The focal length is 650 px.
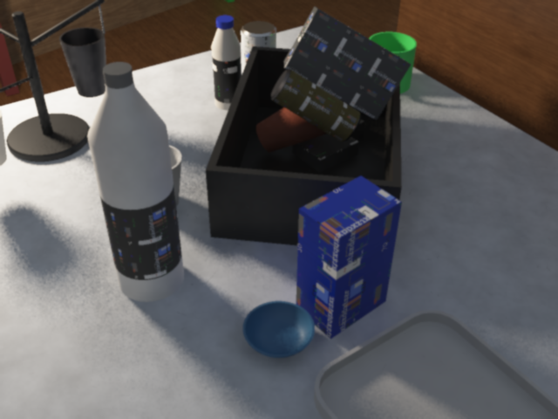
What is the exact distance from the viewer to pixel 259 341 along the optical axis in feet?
2.612

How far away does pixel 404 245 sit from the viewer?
36.96 inches

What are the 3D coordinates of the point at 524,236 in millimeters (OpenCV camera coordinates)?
(359, 40, 955)

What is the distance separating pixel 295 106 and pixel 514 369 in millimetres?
471

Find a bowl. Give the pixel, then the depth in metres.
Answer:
(278, 329), 0.812 metres

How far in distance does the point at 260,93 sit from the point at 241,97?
0.611ft

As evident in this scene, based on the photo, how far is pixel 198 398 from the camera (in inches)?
29.08

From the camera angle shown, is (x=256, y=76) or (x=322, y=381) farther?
(x=256, y=76)

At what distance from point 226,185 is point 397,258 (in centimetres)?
26.0

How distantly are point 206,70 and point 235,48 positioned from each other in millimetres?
205

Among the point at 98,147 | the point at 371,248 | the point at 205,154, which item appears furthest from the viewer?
the point at 205,154

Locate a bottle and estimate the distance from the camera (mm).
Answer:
[226, 62], 1164 mm

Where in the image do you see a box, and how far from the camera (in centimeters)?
(345, 254), 72.5 centimeters

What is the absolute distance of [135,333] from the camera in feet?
2.658

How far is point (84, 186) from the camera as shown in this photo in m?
1.042

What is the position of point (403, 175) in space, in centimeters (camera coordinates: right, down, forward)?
(20.3, -5.5, 107.0)

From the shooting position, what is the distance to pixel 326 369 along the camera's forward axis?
29.43 inches

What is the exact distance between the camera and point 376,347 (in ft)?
2.599

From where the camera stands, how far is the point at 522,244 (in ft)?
3.091

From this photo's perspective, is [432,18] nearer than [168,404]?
No
